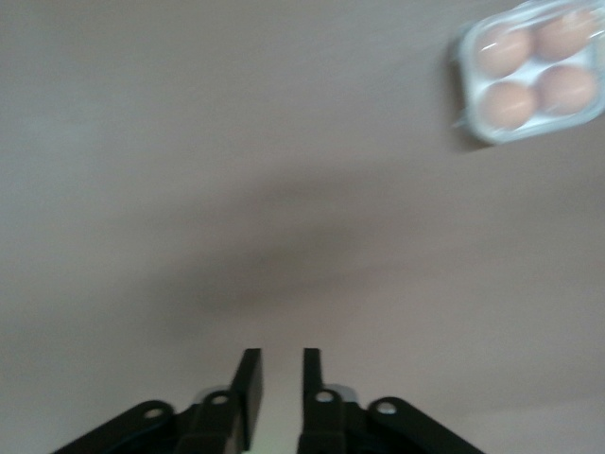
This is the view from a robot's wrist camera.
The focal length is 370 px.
Measured from the camera, the farther of the box at (531, 71) and the spot at pixel (193, 59) is the spot at pixel (193, 59).
The difference in camera distance, the spot at pixel (43, 233) minus the spot at pixel (200, 412), is 31.8cm.
Between the spot at pixel (521, 356) and the spot at pixel (170, 421), the more distant from the lens is the spot at pixel (521, 356).
Measured in 3D, the distance from the box at (531, 71) to the spot at pixel (405, 357) is 33.0cm.
From where the picture was taken, the spot at pixel (584, 202) is about 37.0cm away.
